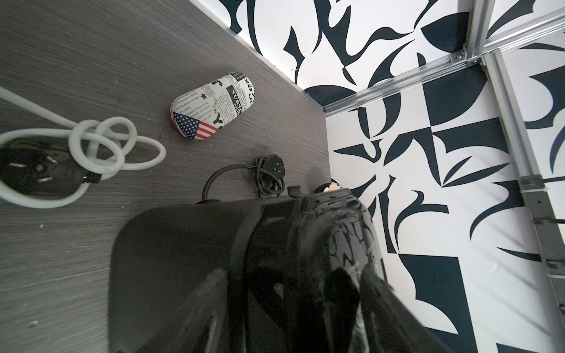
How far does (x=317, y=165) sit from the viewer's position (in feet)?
1.992

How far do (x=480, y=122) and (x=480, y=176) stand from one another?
0.131 metres

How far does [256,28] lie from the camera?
0.437 metres

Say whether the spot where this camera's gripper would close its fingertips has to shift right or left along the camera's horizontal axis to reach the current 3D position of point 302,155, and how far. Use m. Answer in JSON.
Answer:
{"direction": "right", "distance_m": 0.039}

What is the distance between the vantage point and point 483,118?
0.502 meters

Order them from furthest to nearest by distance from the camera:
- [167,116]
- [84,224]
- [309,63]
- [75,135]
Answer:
[309,63] → [167,116] → [84,224] → [75,135]

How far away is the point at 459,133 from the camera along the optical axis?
527 millimetres

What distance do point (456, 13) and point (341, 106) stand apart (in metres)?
0.353

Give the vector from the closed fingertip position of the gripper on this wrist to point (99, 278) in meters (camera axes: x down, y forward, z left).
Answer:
(0.048, 0.097, 0.184)

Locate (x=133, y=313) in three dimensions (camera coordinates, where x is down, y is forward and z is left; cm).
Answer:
(11.0, 16.2, 12.7)

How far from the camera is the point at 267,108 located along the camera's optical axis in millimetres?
453

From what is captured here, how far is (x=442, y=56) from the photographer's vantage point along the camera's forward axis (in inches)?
21.52

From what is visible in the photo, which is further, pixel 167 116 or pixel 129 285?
pixel 167 116

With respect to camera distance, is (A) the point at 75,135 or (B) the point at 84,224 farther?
(B) the point at 84,224

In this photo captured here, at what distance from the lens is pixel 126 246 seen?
19.4 cm

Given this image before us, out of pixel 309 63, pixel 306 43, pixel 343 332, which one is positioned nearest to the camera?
pixel 343 332

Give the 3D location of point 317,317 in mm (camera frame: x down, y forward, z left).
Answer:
(52, 74, -11)

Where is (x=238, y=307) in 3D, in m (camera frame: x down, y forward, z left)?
(0.058, 0.089, 0.022)

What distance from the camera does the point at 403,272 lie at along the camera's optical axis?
1.836ft

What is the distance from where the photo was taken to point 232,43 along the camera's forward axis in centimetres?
39.5

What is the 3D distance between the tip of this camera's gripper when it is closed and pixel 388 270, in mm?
610

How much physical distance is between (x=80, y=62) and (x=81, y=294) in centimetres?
21.6

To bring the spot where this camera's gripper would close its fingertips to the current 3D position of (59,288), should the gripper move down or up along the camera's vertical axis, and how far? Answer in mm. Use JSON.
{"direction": "down", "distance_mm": 46}

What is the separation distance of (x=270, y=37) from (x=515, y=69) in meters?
0.600

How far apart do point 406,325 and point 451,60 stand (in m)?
0.701

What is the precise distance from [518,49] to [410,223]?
481 millimetres
